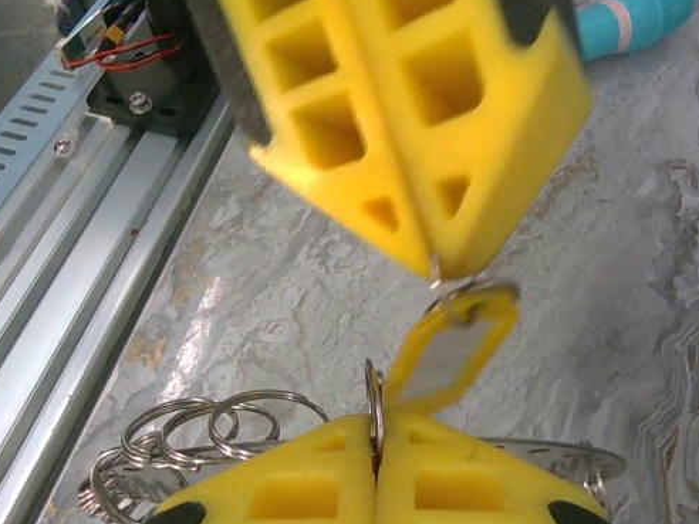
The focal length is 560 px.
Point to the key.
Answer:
[452,351]

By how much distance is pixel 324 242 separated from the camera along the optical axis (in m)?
0.302

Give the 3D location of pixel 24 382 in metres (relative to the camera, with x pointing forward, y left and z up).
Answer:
(0.264, 0.150, -0.056)

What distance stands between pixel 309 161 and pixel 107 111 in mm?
293

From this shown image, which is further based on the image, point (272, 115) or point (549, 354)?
point (549, 354)

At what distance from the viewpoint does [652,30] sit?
1.164 ft

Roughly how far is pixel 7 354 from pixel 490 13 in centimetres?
28.1

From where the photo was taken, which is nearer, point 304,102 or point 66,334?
point 304,102

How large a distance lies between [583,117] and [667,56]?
37.4 centimetres

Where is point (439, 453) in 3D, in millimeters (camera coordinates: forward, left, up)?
(76, -12, -26)

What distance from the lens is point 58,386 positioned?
10.39 inches

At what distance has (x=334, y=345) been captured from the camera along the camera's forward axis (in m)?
0.274

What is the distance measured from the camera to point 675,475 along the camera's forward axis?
9.80 inches

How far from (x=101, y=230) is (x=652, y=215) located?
312mm

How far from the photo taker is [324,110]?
0.084 m

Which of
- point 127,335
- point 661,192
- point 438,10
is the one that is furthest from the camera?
point 661,192

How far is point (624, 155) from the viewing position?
336mm

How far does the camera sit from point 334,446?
8.2 centimetres
